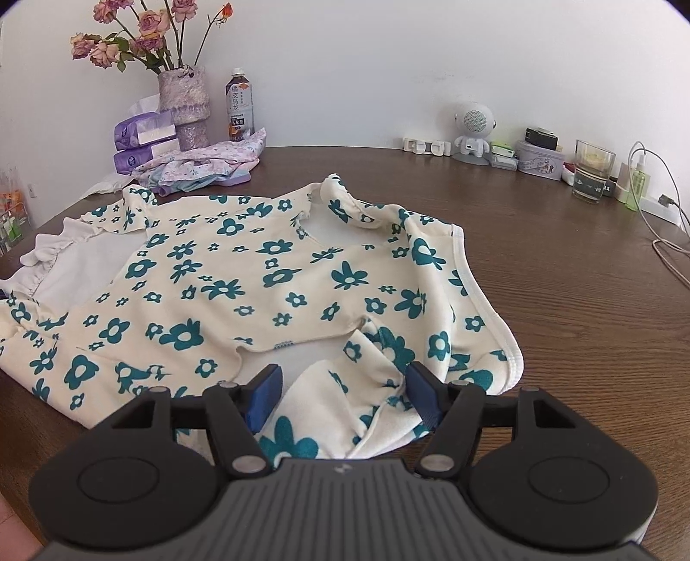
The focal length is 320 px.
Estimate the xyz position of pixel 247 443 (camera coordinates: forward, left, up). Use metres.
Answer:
(0.062, 0.021, -0.033)

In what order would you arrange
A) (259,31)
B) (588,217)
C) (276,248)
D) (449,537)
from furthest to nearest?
1. (259,31)
2. (588,217)
3. (276,248)
4. (449,537)

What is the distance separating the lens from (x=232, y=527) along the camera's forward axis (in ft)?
0.125

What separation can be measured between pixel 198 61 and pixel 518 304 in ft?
2.903

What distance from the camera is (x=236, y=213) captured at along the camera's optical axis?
34.8 centimetres

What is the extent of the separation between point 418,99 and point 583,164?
379 mm

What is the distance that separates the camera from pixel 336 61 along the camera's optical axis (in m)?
0.592

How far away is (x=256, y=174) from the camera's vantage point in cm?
51.4

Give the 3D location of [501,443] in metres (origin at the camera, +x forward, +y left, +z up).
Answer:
(0.129, -0.075, -0.072)

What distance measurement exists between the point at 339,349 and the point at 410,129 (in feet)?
2.121

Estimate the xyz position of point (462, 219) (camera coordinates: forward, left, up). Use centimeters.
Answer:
(35.1, -13.6, 8.4)

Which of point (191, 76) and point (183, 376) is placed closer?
point (183, 376)

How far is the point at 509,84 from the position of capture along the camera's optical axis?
53.5cm

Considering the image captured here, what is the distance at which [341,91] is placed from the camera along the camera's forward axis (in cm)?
63.3

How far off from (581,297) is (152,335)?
0.344m

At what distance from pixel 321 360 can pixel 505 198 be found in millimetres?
404

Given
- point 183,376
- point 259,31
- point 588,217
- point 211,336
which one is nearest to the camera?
point 183,376

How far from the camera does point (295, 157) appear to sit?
61.0 cm

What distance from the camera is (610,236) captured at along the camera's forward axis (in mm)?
342

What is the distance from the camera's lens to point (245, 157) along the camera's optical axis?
53.6 cm

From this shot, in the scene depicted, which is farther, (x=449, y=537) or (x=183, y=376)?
(x=183, y=376)

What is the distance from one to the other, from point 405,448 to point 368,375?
39mm

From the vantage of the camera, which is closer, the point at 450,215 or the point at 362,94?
the point at 450,215
